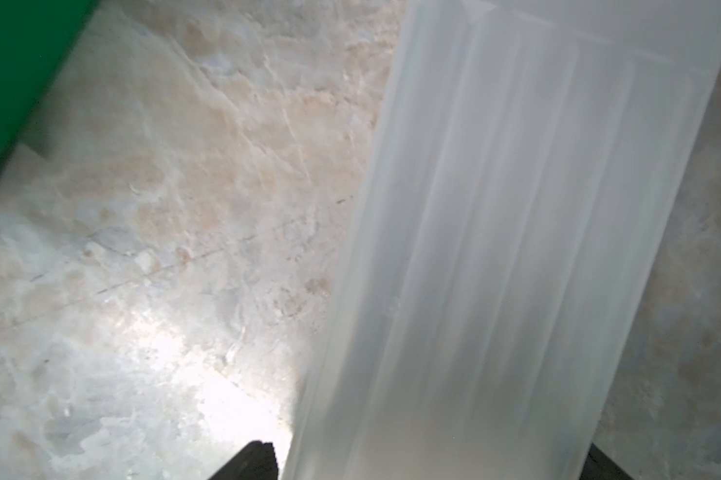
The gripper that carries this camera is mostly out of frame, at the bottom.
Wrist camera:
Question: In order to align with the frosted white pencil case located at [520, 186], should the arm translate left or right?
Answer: right

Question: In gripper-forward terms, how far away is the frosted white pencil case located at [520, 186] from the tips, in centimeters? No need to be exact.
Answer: 4

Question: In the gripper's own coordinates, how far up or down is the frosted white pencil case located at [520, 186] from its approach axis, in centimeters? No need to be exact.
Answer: 7 up

